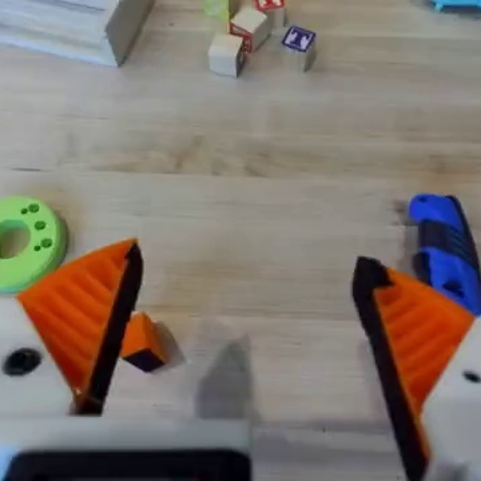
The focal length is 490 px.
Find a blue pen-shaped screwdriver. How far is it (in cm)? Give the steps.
Pixel: (448, 257)
Opposite edges: (414, 262), (475, 249)
Span in pixels = √((475 − 414)² + (262 − 249)²) = 62 px
Real span ≈ 5.0 cm
Depth = focal length × real span / span in pixels = 490 × 5.0 / 62 = 39.5 cm
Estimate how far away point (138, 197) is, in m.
0.467
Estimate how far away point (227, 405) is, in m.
0.393
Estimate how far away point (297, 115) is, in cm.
50.1
